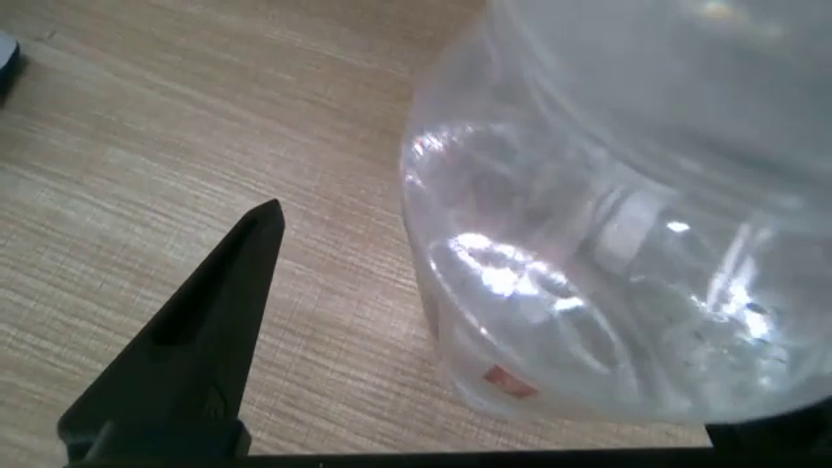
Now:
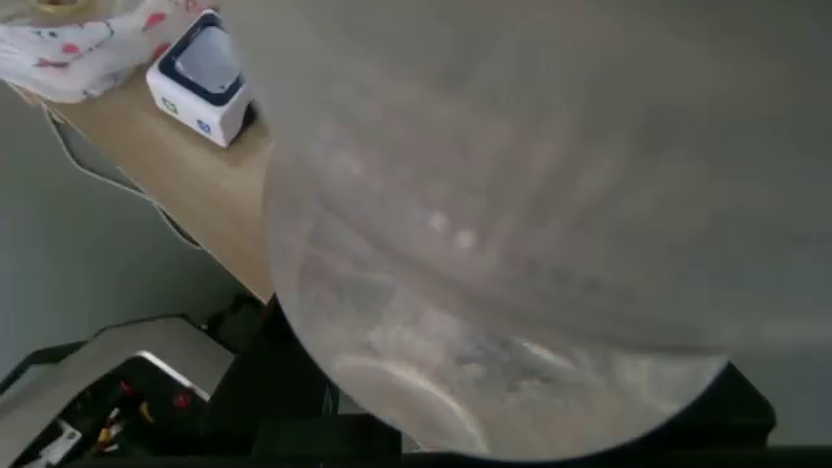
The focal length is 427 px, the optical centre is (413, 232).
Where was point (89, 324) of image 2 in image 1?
out of view
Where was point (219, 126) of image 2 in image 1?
out of view
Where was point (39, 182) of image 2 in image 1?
out of view
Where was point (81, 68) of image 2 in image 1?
out of view
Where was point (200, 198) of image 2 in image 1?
out of view
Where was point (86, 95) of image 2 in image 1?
out of view
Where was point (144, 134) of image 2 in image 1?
out of view
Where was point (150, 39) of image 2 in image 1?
out of view
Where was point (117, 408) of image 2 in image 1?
out of view
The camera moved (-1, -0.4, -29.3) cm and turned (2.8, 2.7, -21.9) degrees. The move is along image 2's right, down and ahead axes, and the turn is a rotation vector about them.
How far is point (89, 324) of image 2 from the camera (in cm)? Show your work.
Match in image 1: out of view, so can't triangulate
Depth ≈ 96.5 cm
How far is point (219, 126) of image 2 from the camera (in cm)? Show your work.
Match in image 1: out of view, so can't triangulate
Depth ≈ 43.3 cm
